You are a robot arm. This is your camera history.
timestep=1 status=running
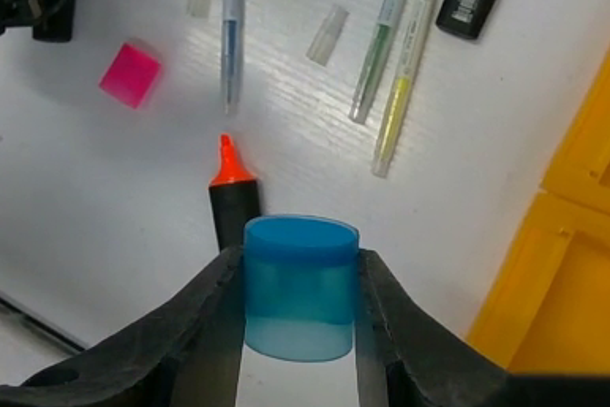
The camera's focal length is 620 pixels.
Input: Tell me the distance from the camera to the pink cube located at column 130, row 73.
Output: 35.9 cm
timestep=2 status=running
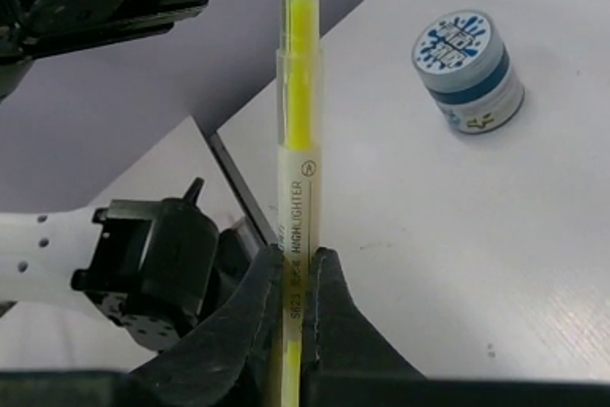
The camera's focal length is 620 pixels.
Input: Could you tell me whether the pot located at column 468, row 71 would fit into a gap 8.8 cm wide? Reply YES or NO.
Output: YES
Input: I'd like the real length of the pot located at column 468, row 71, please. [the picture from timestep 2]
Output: 9.3 cm
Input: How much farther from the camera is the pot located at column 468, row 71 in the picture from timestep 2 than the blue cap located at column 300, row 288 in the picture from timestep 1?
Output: 29.5 cm
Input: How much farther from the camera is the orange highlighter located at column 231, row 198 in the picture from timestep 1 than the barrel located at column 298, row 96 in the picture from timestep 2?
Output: 20.8 cm
